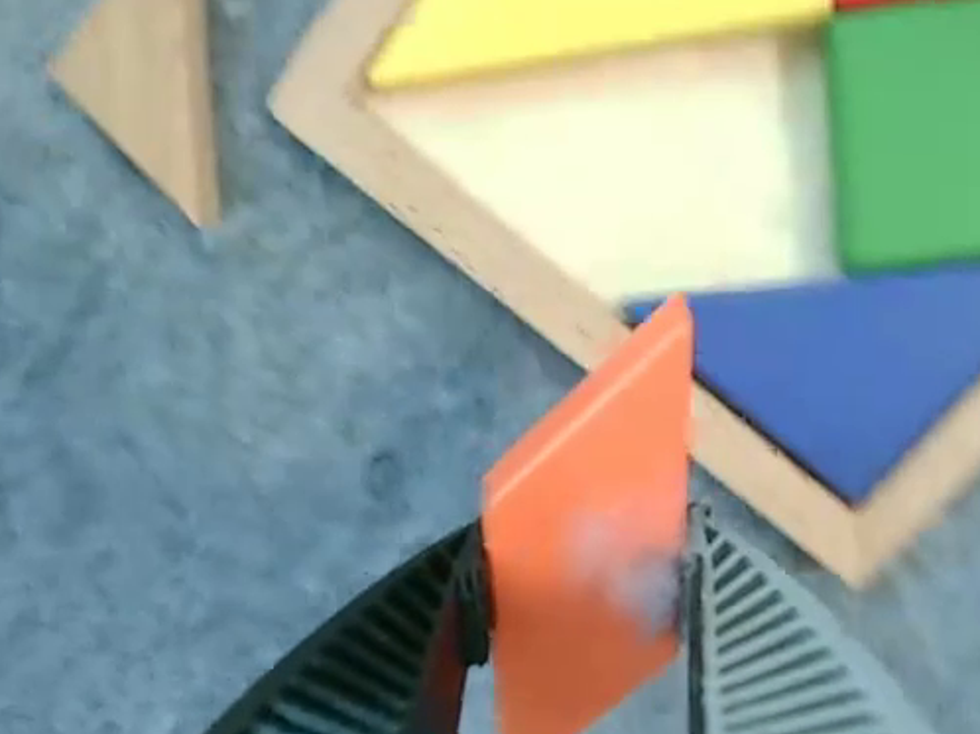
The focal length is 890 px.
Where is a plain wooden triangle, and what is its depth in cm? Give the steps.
Location: (142, 75)
Endpoints: (65, 93), (210, 84)
Size in pixels = sqrt((210 - 65)^2 + (93 - 84)^2) = 145 px
Real size: about 2.5 cm
Distance from the camera = focal length * real size / size in pixels = 890 * 2.5 / 145 = 15.3 cm
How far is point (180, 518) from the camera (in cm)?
17.0
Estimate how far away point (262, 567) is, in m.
0.17
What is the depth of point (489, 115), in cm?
14.3
